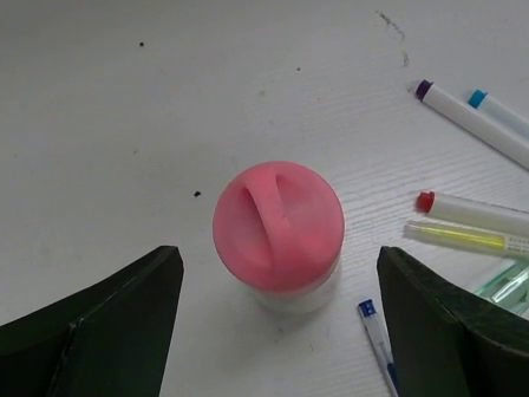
1. Fingertips to the blue pen at pixel (376, 329): how far?
a. 122 mm b. 178 mm
a
2. By how much should the gripper move forward to bring its tips level with the red-capped marker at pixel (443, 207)?
a. 304 mm b. 82 mm c. 158 mm
b
3. Lateral offset direction of the red-capped marker relative to the TCP: left or right?
a. right b. left
a
4. What is the remaining forward travel for the fingers to reach the yellow pen at pixel (443, 234)?
a. 149 mm b. 69 mm
b
